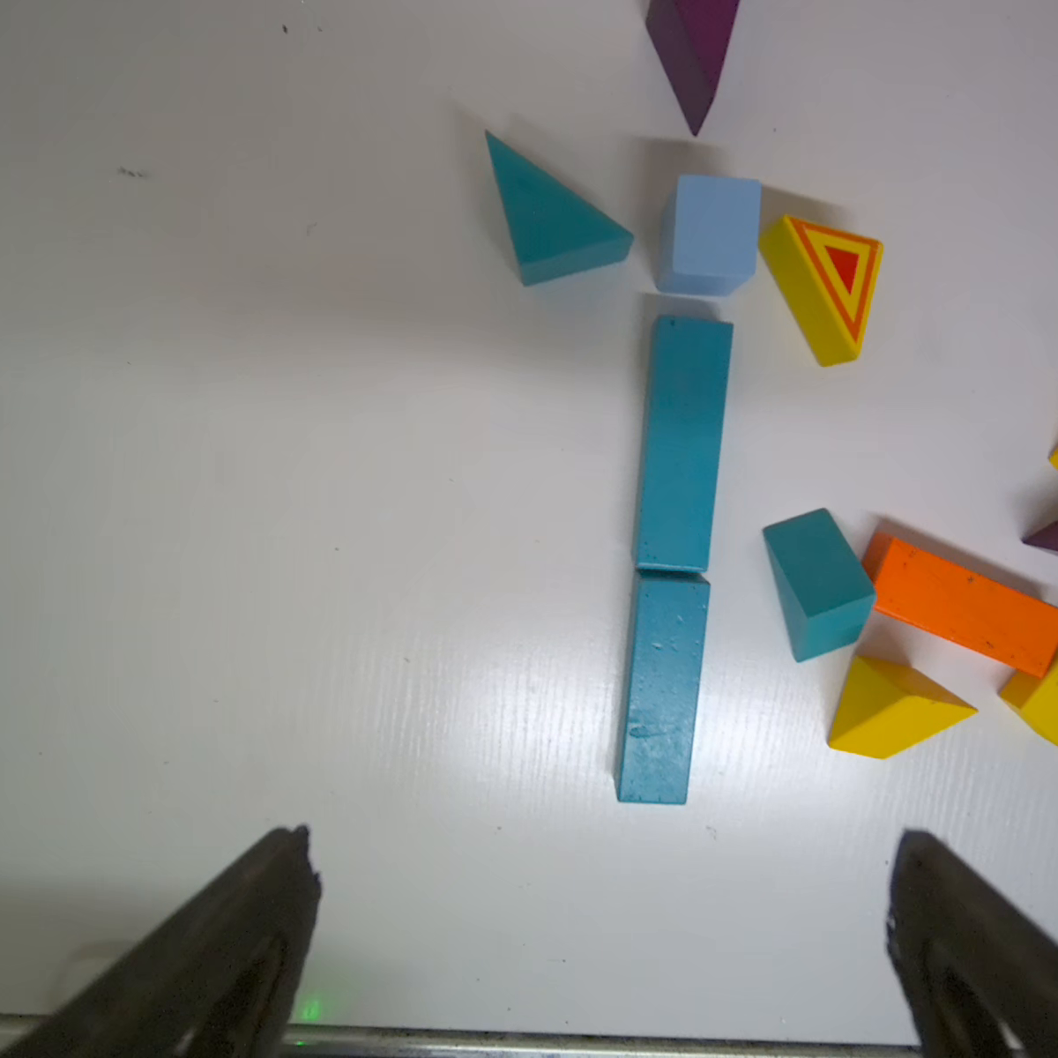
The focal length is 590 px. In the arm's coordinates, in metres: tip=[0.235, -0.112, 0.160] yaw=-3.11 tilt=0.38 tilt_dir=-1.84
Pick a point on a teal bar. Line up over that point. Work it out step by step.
Teal bar: pixel (688, 343)
Spot straight below the gripper: (558, 616)
Offset right in the picture ≈ 0.048 m
Offset up in the picture ≈ 0.101 m
Picture right, in the arm's axes = (cos(yaw), sin(yaw)) = (cos(-3.11), sin(-3.11)) = (-1.000, -0.032)
Picture up, in the arm's axes = (-sin(yaw), cos(yaw)) = (0.032, -1.000)
Move = offset right · picture right + offset up · picture up = 0.048 · (-1.000, -0.032) + 0.101 · (0.032, -1.000) = (-0.045, -0.103) m
New position = tip + move = (0.235, -0.112) + (-0.045, -0.103) = (0.190, -0.215) m
Length of the move = √((-0.045)² + (-0.103)²) = 0.112 m
Lined up before moving (within 0.02 m)? 0.112 ≥ 0.02, so no
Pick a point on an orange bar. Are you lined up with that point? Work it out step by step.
Orange bar: pixel (935, 597)
Spot straight below the gripper: (558, 616)
Offset right in the picture ≈ 0.154 m
Offset up in the picture ≈ 0.007 m
Picture right, in the arm's axes = (cos(yaw), sin(yaw)) = (cos(-3.11), sin(-3.11)) = (-1.000, -0.032)
Picture up, in the arm's axes = (-sin(yaw), cos(yaw)) = (0.032, -1.000)
Move = offset right · picture right + offset up · picture up = 0.154 · (-1.000, -0.032) + 0.007 · (0.032, -1.000) = (-0.154, -0.012) m
New position = tip + move = (0.235, -0.112) + (-0.154, -0.012) = (0.081, -0.124) m
Length of the move = √((-0.154)² + (-0.012)²) = 0.154 m
Lined up (within 0.02 m)? 0.154 ≥ 0.02, so no
